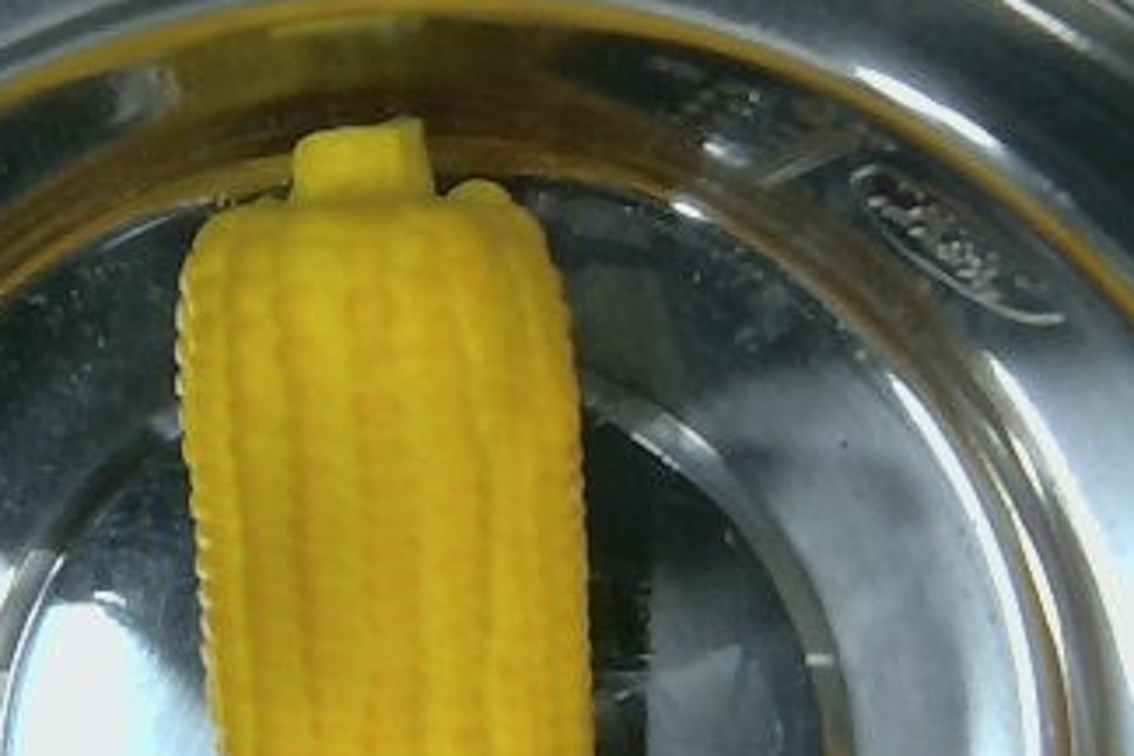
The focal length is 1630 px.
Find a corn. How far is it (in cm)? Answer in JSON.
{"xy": [376, 351], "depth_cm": 18.9}
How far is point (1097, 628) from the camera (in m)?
0.209
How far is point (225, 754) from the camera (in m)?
0.205
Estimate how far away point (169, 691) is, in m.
0.253
